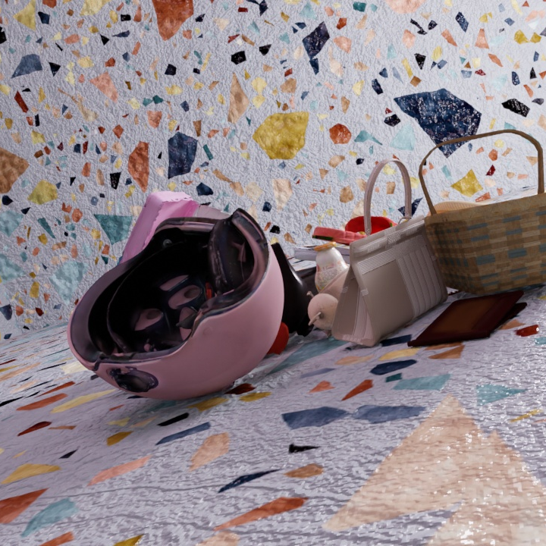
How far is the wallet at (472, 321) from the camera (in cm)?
73.4
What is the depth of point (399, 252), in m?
0.798
